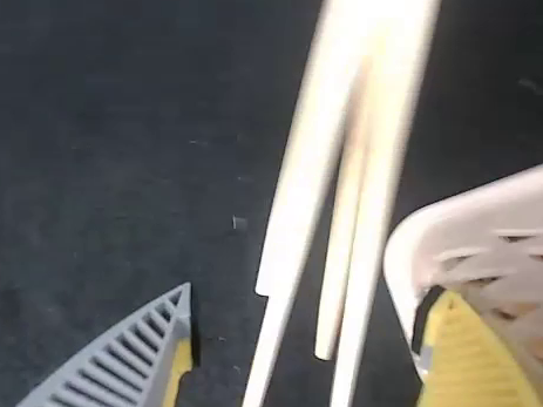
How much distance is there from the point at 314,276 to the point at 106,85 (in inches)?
3.73

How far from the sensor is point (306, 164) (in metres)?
0.18

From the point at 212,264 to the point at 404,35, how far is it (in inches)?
3.81

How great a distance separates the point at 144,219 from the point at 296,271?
55 mm

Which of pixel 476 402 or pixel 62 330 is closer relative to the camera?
pixel 476 402

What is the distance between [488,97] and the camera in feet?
0.58

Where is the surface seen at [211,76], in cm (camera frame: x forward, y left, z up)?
(17.2, 1.9, 4.1)

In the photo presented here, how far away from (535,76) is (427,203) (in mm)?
51

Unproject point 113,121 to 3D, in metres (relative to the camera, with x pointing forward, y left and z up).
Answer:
(0.172, 0.052, 0.027)

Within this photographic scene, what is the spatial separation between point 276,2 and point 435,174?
0.08 metres

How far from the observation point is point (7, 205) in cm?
17.6

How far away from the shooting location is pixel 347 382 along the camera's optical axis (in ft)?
0.63

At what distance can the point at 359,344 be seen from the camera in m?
0.19

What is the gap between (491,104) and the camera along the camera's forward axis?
0.18 m

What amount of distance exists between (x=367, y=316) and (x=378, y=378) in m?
0.02

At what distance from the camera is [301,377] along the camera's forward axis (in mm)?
191

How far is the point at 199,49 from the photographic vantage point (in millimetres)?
169

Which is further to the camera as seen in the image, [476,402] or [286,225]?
[286,225]

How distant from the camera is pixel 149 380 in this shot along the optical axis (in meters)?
0.10

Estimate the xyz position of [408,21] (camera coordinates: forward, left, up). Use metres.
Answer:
(0.172, -0.043, 0.057)

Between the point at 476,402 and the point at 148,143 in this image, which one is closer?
the point at 476,402
